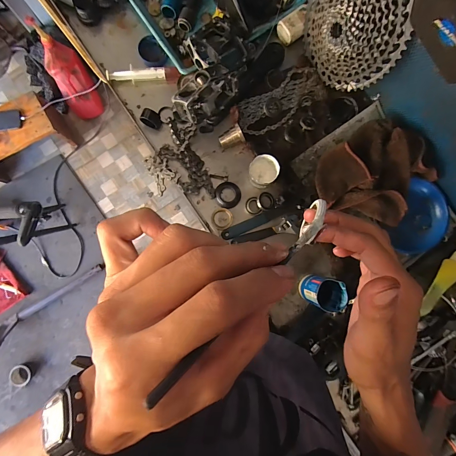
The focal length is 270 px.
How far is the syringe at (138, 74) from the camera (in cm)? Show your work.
Endpoints: (106, 76), (180, 73)
True size ≈ 14.0 cm
Apparent size = sqrt((180 - 106)^2 + (76 - 73)^2) = 74 px
Depth = focal length * true size / apparent size = 270 * 14.0 / 74 = 51.1 cm
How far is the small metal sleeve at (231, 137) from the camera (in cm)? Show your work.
Endpoints: (219, 143), (242, 132)
True size ≈ 4.8 cm
Apparent size = sqrt((242 - 219)^2 + (143 - 132)^2) = 25 px
Depth = focal length * true size / apparent size = 270 * 4.8 / 25 = 51.8 cm
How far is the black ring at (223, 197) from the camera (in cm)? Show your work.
Endpoints: (227, 181), (227, 209)
True size ≈ 5.3 cm
Apparent size = 209 - 181 = 28 px
Depth = focal length * true size / apparent size = 270 * 5.3 / 28 = 51.1 cm
